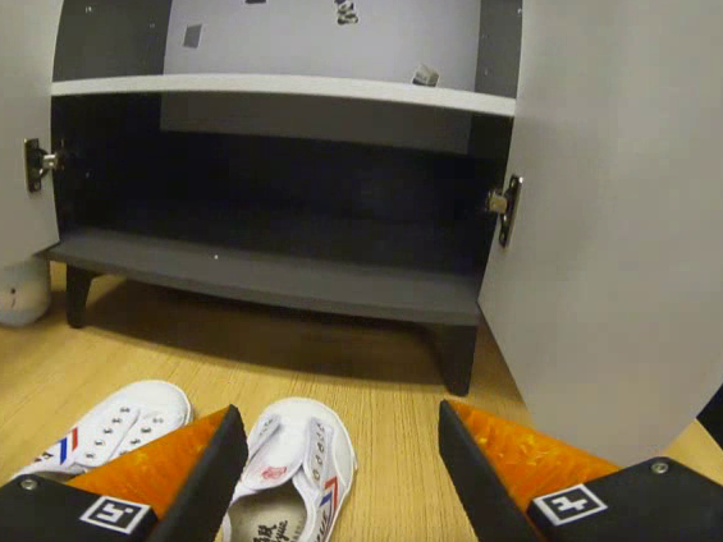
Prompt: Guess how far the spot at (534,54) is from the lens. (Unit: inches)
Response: ~9.5 in

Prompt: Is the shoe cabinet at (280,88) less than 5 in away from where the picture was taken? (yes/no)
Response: no

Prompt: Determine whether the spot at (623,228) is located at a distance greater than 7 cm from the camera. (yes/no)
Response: yes

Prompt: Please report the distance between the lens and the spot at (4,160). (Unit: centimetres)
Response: ~25.9 cm

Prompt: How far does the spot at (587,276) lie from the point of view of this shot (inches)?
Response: ~7.6 in

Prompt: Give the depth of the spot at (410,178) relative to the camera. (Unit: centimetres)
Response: ~56.2 cm

